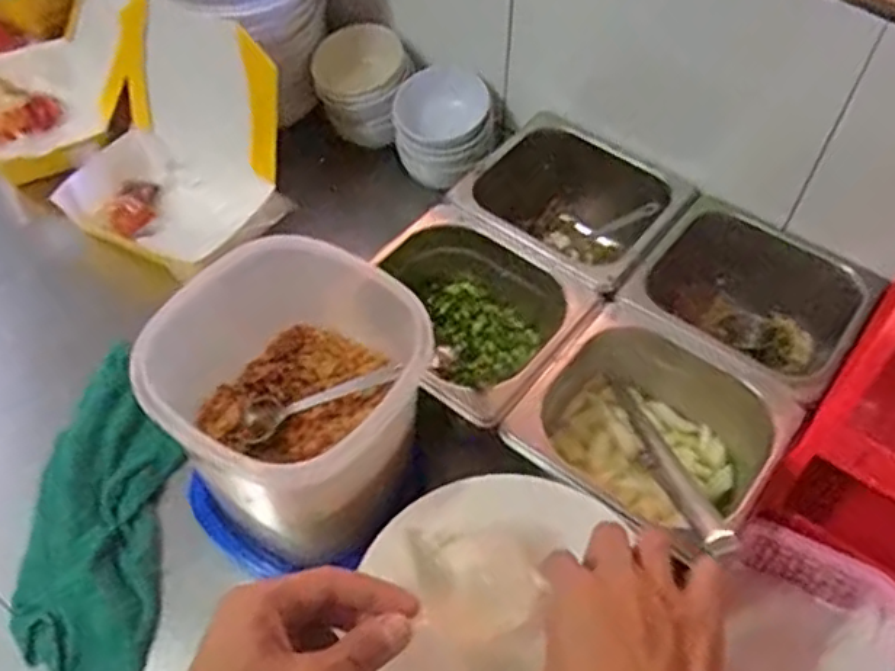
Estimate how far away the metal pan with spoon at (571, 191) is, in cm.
75.8
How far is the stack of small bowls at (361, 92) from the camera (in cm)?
84.1
